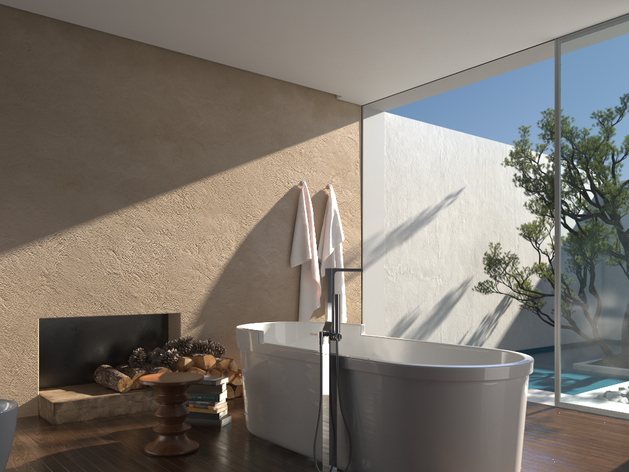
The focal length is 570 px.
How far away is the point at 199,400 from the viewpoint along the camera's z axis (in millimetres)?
3932

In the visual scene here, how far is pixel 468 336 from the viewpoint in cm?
761

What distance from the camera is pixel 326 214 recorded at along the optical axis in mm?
6116

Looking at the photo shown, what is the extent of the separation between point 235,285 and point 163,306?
0.75 metres

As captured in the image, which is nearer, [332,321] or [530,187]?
[332,321]

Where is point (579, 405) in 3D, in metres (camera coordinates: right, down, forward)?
(2.09, 1.33, 4.42)

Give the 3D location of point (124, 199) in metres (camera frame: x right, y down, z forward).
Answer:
(-1.58, -0.30, 4.78)

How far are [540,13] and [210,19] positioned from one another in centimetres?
246

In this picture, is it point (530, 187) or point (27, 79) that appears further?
point (530, 187)

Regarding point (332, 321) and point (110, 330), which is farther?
point (110, 330)

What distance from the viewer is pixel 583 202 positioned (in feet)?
14.9

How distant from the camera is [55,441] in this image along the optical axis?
3.52 metres

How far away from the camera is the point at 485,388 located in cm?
252

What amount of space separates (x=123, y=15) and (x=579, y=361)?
4390mm

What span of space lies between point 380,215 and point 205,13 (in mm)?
3122

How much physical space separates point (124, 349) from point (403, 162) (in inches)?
153

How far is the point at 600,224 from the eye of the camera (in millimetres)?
4419

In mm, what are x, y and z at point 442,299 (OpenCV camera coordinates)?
(1641, 813, 7297)

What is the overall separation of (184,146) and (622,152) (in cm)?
355

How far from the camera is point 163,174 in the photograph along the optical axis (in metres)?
5.01

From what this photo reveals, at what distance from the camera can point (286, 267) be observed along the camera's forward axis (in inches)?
227

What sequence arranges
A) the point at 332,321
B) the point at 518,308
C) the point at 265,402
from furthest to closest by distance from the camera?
the point at 518,308, the point at 265,402, the point at 332,321

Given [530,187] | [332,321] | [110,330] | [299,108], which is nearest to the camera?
[332,321]
